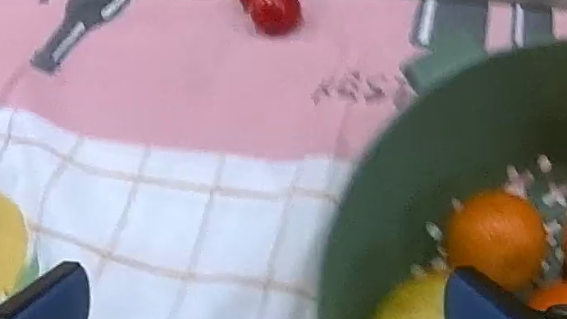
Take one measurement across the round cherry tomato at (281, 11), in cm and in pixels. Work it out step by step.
True size: about 3.2 cm
Opposite edges: (248, 11), (300, 11)
Size in pixels = 300 - 248 = 52 px
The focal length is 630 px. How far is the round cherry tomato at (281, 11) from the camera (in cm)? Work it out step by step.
Distance = focal length * true size / size in pixels = 630 * 3.2 / 52 = 38.8 cm
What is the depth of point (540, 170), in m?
0.28
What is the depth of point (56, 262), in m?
0.32
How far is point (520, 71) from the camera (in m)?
0.23
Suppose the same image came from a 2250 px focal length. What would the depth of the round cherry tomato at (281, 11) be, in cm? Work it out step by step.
Distance = focal length * true size / size in pixels = 2250 * 3.2 / 52 = 138.5 cm
